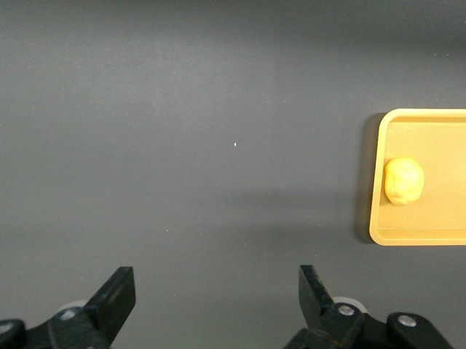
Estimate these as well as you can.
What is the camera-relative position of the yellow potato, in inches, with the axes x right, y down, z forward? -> (11.9, -0.3, 19.8)
